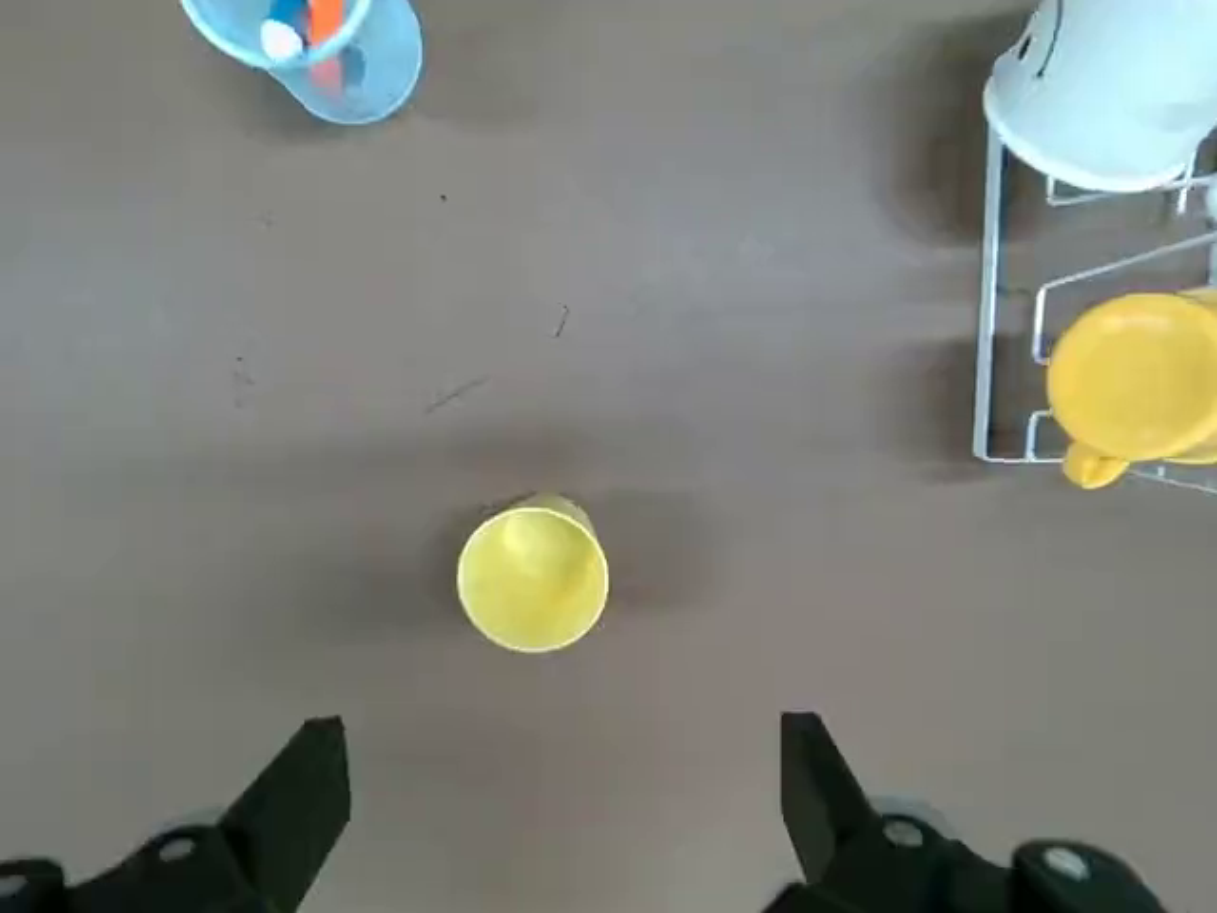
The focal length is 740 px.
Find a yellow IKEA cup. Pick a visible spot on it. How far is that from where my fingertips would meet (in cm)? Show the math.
Where the fingertips would meet: pixel (570, 717), depth ≈ 15.6 cm
Yellow IKEA cup: pixel (535, 565), depth ≈ 41.5 cm
Ahead = object depth − fingertip depth = 41.5 − 15.6 = 25.9 cm
Right of the fingertips ≈ -3.4 cm
Down from the fingertips ≈ 0.5 cm
Total distance = √(ahead² + right² + down²) = √(25.9² + (-3.4)² + 0.5²) = 26.1 cm
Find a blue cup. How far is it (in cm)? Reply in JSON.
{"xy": [377, 42], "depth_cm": 35.0}
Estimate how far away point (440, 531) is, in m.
0.452
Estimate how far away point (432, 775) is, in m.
0.478
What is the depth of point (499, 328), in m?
0.430
